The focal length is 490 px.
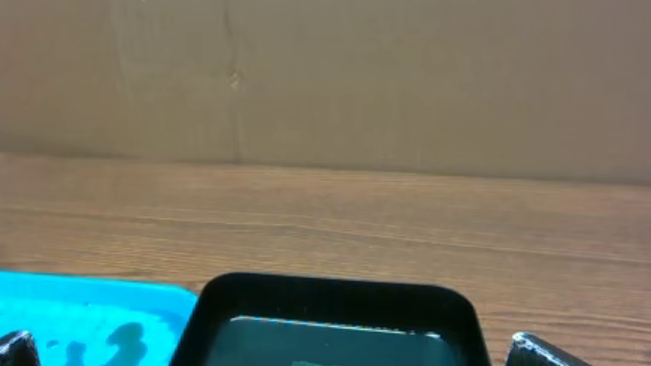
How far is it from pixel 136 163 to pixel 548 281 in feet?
1.684

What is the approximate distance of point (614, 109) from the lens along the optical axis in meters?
0.570

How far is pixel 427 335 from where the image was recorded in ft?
1.175

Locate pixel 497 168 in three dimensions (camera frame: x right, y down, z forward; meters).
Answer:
(0.207, -0.018, 0.618)

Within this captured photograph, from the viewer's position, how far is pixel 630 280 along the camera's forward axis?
43.7 cm

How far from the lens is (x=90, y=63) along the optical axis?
1.989ft

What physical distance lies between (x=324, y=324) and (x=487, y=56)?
0.357 metres

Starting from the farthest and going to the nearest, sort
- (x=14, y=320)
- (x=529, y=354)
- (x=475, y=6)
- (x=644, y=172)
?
(x=644, y=172), (x=475, y=6), (x=14, y=320), (x=529, y=354)

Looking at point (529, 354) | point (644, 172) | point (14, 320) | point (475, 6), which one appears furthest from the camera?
point (644, 172)

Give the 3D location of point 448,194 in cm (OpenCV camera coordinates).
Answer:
(14.0, 1.4, 57.9)

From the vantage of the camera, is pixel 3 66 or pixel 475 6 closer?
pixel 475 6

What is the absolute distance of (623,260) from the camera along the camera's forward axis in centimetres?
46.5

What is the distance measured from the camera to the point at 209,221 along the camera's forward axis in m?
0.513

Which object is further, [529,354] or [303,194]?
[303,194]

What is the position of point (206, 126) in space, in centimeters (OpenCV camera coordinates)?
(-15.9, -7.5, 63.1)

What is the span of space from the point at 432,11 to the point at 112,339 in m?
0.451

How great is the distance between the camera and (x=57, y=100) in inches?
25.24

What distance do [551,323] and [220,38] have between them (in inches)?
17.68

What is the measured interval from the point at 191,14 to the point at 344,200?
0.286 meters

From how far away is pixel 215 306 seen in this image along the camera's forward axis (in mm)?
354

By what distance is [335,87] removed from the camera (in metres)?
0.589

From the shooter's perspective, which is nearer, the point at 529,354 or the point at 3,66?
the point at 529,354

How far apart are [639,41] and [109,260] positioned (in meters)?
0.577
